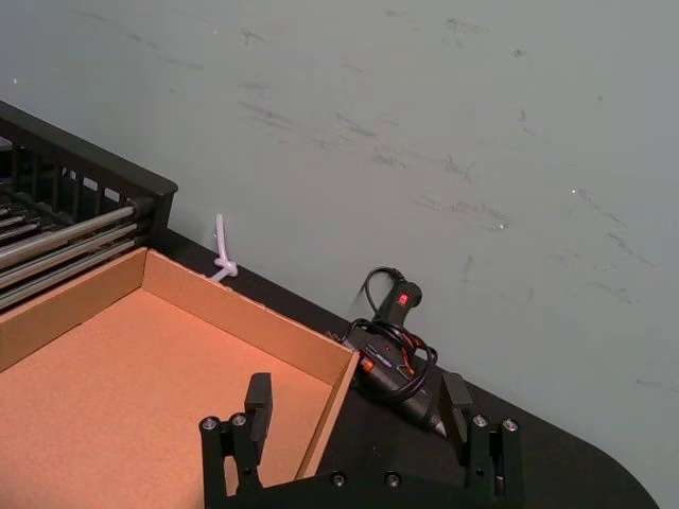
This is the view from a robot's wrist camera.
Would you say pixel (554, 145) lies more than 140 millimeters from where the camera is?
yes
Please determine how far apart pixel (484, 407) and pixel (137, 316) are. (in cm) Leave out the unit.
31.4
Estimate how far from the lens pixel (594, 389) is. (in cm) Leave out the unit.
39.0
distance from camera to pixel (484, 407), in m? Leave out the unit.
0.386
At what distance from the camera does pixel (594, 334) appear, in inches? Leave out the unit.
14.7
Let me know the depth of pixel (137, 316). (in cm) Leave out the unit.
33.1
